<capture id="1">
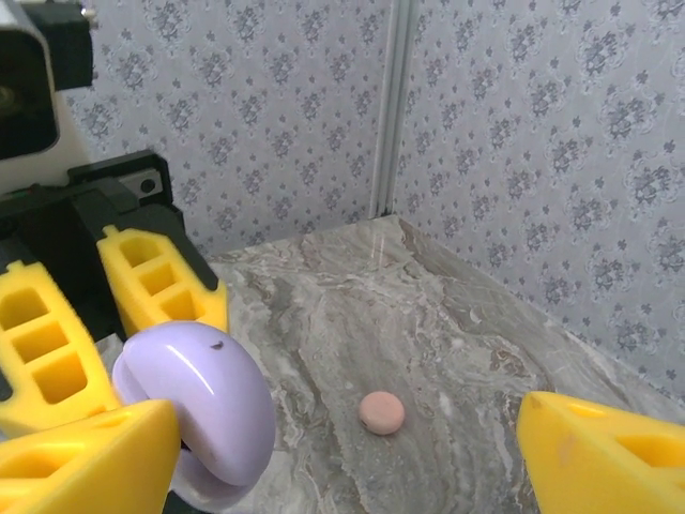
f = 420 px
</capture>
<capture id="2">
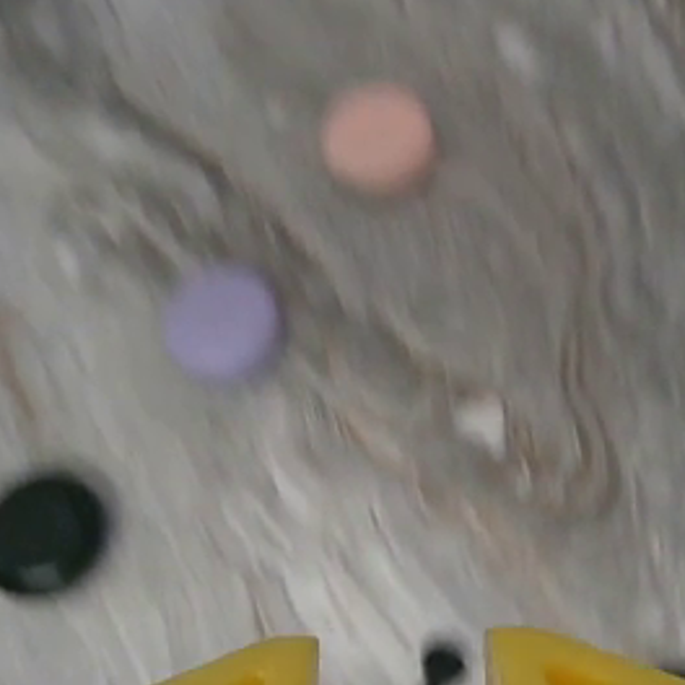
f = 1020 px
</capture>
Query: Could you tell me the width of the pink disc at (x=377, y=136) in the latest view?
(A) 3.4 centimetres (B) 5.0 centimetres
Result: (B) 5.0 centimetres
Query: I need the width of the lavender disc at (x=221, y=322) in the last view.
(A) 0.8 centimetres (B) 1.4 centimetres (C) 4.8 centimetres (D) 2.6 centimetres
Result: (C) 4.8 centimetres
